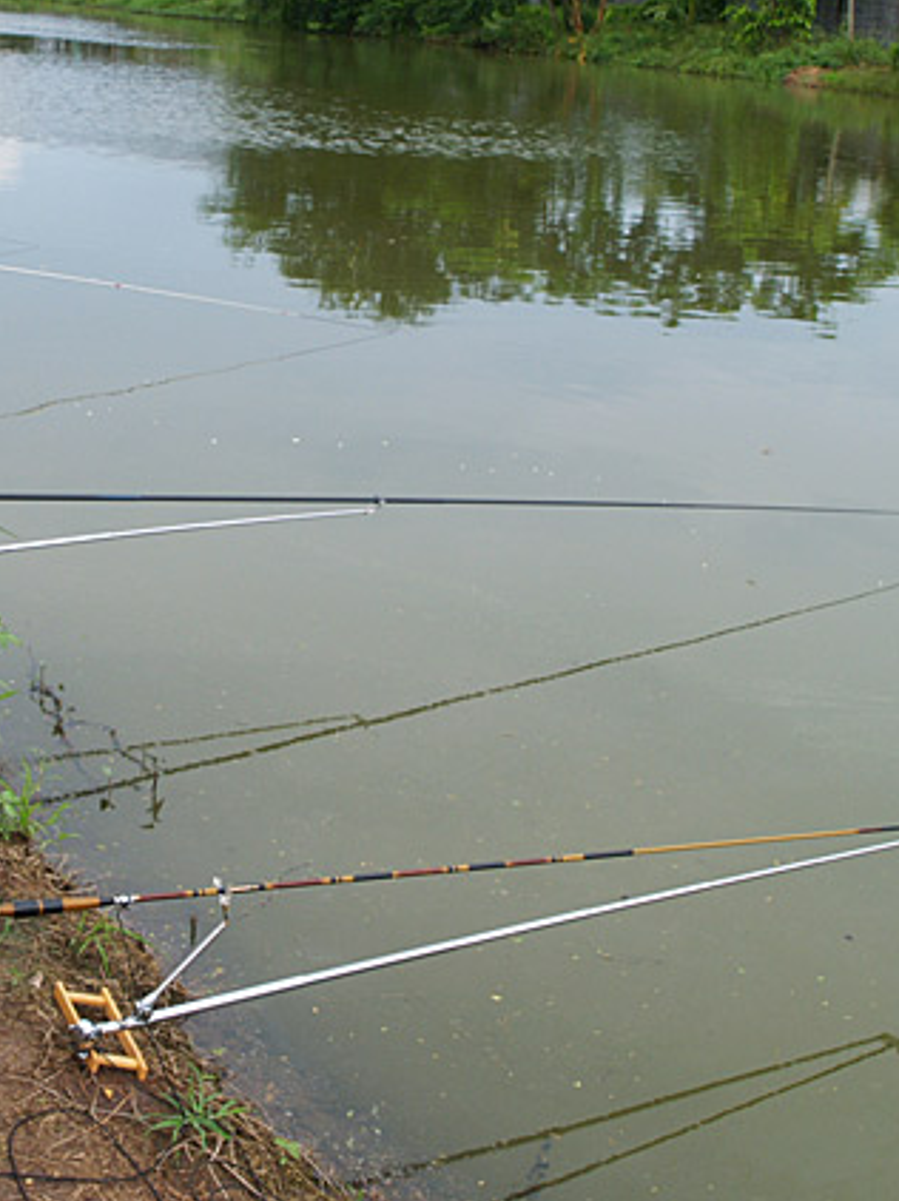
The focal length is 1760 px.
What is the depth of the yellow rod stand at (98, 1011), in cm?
289.6
